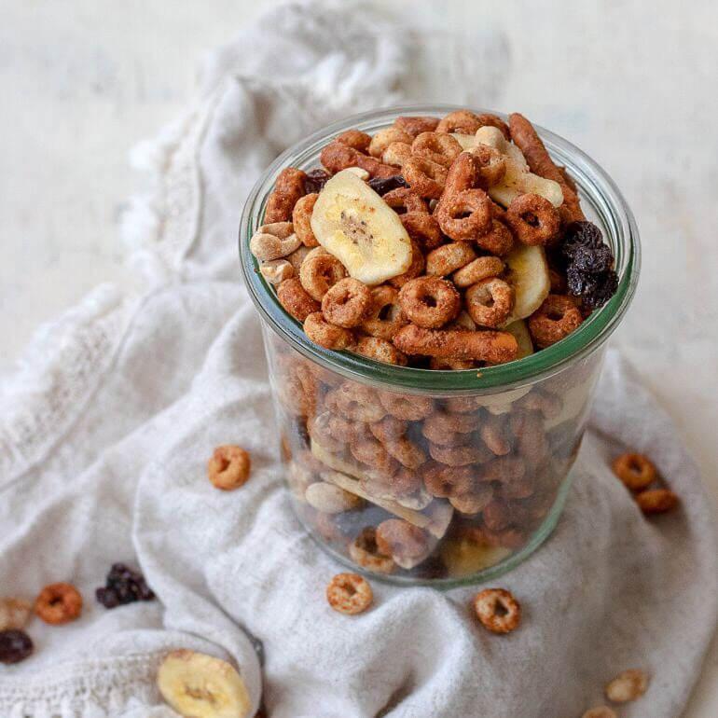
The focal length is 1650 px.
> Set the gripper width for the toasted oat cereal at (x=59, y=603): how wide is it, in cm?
1.4 cm
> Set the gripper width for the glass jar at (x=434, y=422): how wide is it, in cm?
8.2 cm
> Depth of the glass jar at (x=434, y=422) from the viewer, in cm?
39.5 cm
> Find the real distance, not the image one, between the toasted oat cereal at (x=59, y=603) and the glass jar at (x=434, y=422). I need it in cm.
15.1 cm
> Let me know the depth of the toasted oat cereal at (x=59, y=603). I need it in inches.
19.1 in
